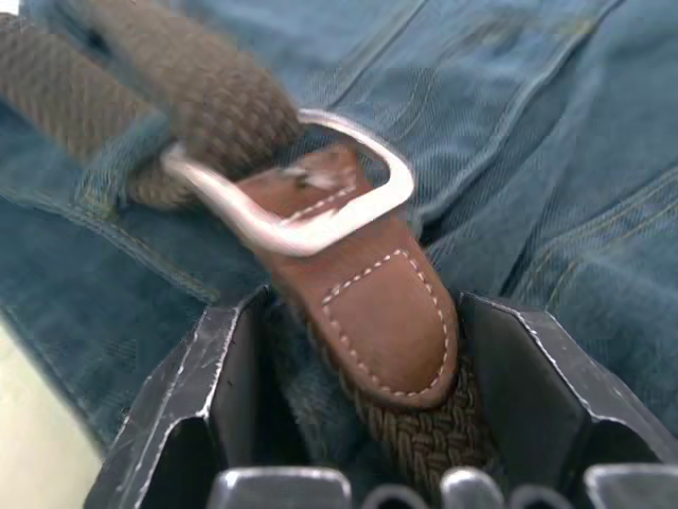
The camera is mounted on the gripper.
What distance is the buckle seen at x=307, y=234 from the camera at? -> 84 mm
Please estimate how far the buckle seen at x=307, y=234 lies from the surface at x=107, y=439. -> 61 mm
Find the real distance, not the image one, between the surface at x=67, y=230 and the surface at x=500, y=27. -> 168 mm
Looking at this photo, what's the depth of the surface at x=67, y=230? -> 118 mm
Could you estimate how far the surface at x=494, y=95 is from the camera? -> 134 mm
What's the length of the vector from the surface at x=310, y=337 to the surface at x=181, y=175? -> 46 mm
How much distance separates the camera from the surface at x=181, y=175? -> 93 mm
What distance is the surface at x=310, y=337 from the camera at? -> 85 mm
